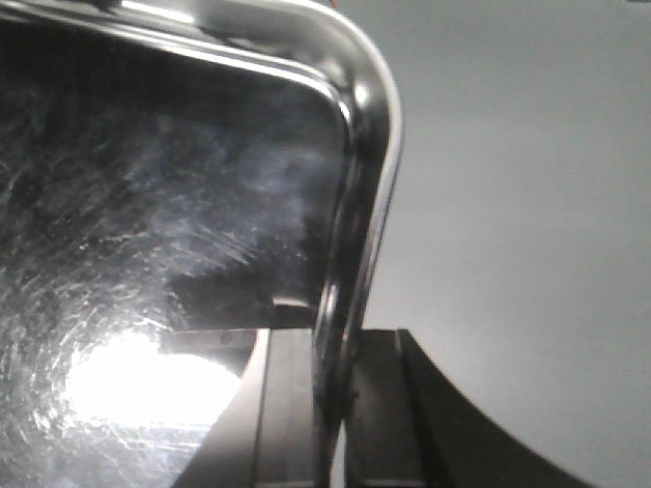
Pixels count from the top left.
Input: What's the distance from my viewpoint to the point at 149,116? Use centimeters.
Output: About 15.0cm
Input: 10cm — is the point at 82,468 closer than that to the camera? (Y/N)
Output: N
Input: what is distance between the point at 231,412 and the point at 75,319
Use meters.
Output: About 0.074m
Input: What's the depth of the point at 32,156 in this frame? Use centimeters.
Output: About 14.8cm
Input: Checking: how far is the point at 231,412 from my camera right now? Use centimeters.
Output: About 9.3cm
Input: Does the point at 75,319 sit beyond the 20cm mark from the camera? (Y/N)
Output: N
